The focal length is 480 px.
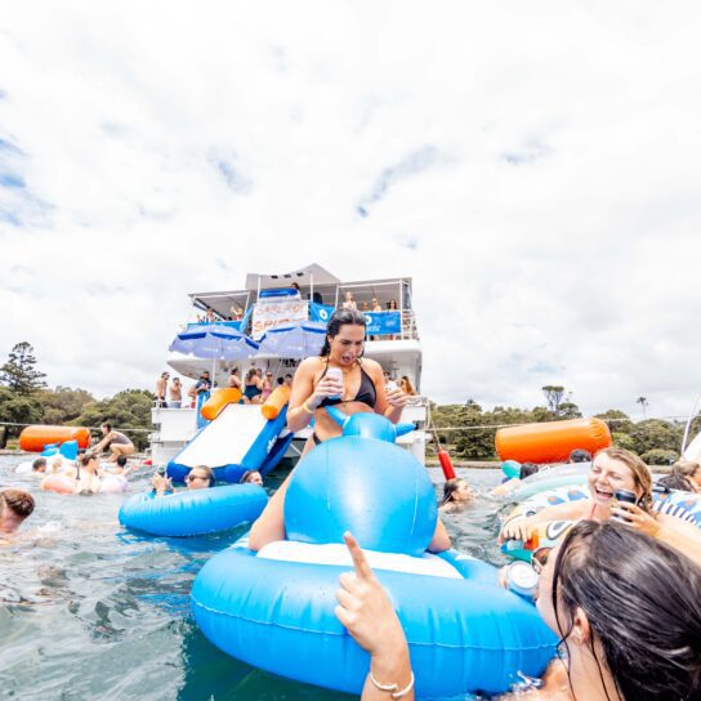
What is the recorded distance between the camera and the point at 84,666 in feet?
6.55

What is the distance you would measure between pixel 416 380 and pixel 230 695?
42.6 feet

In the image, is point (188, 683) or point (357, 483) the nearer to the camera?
point (188, 683)

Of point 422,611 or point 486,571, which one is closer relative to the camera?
point 422,611

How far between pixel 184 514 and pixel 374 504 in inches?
116

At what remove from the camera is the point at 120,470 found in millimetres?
9725

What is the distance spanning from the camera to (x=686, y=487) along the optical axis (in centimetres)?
505

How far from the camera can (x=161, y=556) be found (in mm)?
3989

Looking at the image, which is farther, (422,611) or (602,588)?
(422,611)

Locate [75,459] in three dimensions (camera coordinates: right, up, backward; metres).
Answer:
(-5.59, -2.21, -9.41)

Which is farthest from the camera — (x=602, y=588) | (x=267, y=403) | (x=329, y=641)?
(x=267, y=403)

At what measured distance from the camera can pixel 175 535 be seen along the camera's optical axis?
4.67 metres

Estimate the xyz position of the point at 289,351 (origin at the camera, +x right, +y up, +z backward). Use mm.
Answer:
(-1521, -25, -11710)

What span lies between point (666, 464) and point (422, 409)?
17644mm

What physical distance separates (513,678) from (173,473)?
7213mm

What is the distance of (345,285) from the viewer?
15685 millimetres

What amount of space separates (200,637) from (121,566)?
163 centimetres

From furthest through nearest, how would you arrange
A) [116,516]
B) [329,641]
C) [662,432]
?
[662,432], [116,516], [329,641]

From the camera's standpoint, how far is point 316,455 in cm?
267

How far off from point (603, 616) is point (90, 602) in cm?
282

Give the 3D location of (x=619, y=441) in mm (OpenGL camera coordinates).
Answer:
(14121, -4820, -25995)

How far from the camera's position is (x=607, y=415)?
113ft

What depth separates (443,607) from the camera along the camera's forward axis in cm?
171
